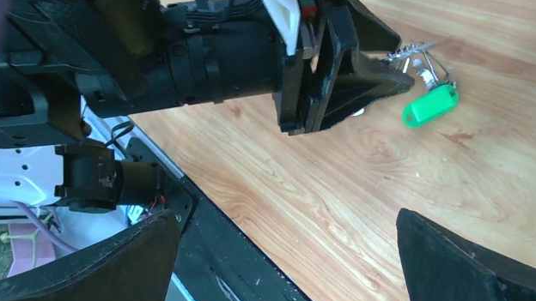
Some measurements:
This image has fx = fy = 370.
Q: What's the horizontal offset of the green tag seen at (436, 103) from the tool tip in this view, in inches?
A: right: 5.0in
Q: Still short of the green tag seen at (436, 103) after the jaws advance 3.8in straight ahead? Return a boolean.
A: true
